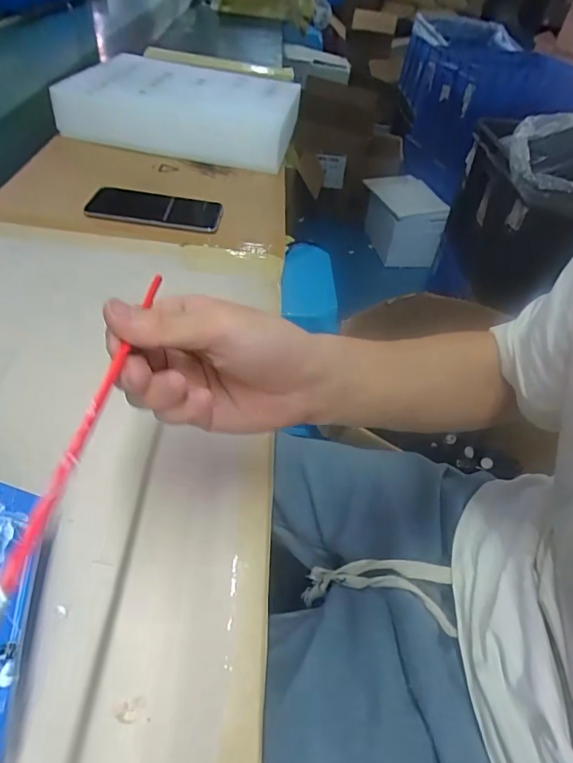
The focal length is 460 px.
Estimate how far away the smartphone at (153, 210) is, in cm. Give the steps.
Edge pixels: (89, 200), (220, 219)
Actual size parallel to the image plane ≈ 16.3 cm
Apparent size = √((220 − 89)² + (219 − 200)²) = 132 px
Distance from the camera = focal length × actual size / apparent size = 460 × 16.3 / 132 = 56.8 cm
